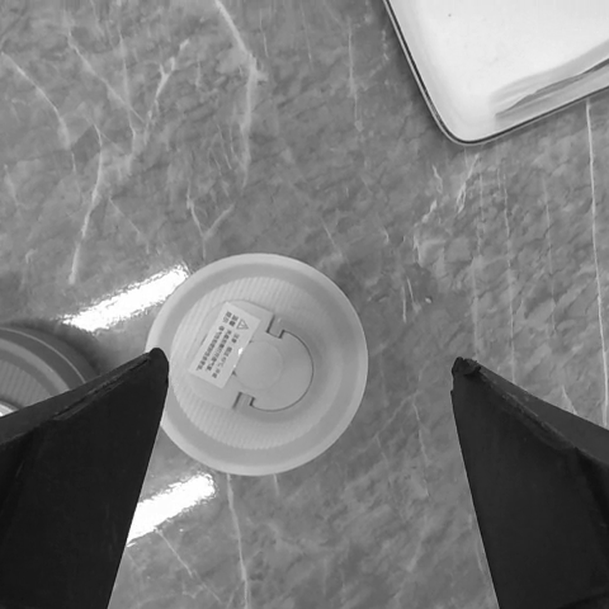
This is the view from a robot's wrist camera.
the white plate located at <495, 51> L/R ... right
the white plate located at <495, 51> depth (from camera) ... 14 inches
